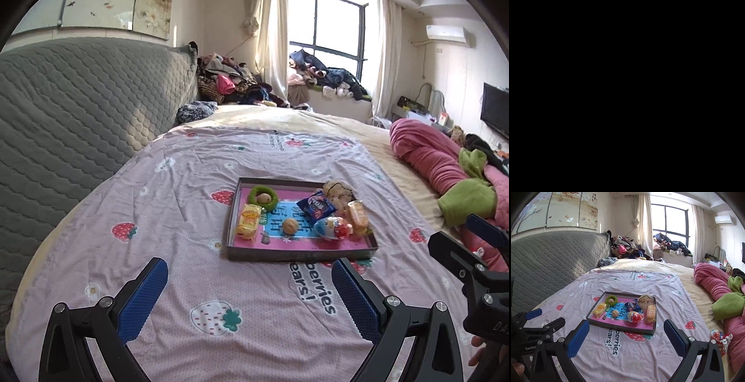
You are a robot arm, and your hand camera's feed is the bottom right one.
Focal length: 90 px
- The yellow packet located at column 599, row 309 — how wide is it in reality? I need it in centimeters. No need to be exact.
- 5 cm
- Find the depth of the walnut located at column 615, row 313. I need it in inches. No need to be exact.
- 16 in
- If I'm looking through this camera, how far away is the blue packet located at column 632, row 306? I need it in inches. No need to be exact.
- 17 in
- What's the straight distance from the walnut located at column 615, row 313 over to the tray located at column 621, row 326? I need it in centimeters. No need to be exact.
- 8 cm
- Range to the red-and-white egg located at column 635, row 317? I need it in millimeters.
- 347 mm
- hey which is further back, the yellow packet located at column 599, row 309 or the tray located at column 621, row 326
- The yellow packet
